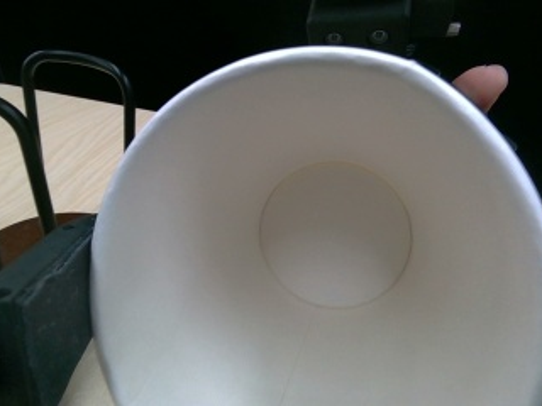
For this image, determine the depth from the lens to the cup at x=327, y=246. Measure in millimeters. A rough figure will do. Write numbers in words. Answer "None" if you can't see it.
one hundred millimetres
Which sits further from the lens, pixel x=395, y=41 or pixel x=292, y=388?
pixel x=395, y=41
